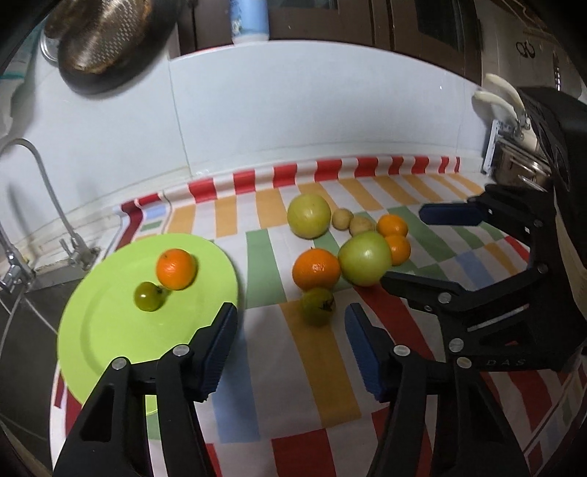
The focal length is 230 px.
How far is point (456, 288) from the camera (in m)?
0.09
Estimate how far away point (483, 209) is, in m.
0.12
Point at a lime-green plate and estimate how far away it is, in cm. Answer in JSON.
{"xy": [141, 338], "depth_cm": 15.7}
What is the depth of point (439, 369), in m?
0.06
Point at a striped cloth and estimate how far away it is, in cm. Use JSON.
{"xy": [292, 408], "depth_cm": 12.3}
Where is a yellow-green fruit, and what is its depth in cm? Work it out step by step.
Location: (316, 302)
Edge pixels: (301, 309), (334, 304)
Size in pixels = sqrt((334 - 301)^2 + (309 - 304)^2) = 33 px
Actual size: about 2.5 cm
Depth = focal length * actual size / size in pixels = 230 * 2.5 / 33 = 17.4 cm
